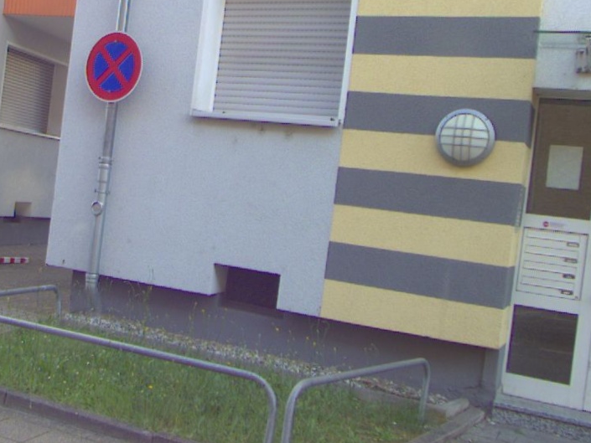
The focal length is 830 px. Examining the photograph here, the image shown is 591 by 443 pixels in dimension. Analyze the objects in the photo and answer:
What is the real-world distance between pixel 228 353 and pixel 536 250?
7.84ft

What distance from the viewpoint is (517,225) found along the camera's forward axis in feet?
20.1

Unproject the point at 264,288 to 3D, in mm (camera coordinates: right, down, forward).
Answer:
(-275, 534, 7002)

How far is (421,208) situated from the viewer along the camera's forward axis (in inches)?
248

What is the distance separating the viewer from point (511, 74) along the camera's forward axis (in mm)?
6160

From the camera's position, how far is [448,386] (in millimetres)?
6375

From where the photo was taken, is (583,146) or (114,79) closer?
(583,146)

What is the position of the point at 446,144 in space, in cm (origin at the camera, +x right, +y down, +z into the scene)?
(104, -53, 624)

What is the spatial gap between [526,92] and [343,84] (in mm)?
1388

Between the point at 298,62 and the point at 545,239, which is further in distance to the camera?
the point at 298,62

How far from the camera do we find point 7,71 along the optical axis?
13.3 metres

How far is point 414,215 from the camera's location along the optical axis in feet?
20.7

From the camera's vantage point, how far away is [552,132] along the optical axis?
21.4 ft

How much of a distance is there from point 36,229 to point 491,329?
34.2 ft

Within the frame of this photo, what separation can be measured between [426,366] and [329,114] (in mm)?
2149

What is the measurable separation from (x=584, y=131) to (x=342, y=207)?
175 centimetres

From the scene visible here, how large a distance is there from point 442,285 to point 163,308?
7.67 feet

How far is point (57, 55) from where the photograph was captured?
47.1ft

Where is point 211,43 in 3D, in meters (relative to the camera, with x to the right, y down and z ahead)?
(-0.71, -1.44, 6.95)

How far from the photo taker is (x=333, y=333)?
6635 millimetres

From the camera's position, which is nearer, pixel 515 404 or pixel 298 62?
pixel 515 404
